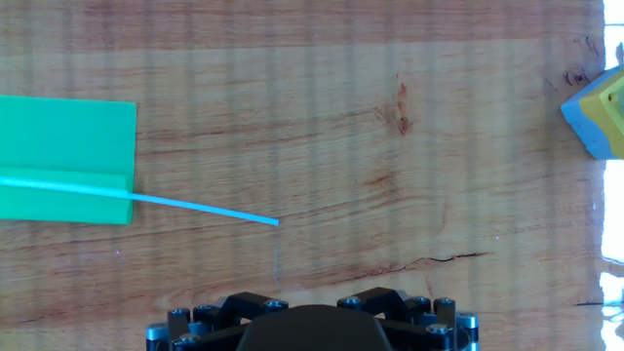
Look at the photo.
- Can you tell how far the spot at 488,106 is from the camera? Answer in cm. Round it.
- 45 centimeters
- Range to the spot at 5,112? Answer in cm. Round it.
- 44 centimeters
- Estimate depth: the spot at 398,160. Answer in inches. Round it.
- 18 inches
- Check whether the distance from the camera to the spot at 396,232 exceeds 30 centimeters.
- yes
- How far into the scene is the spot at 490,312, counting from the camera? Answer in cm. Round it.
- 45 centimeters
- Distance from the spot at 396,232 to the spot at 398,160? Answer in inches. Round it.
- 3 inches
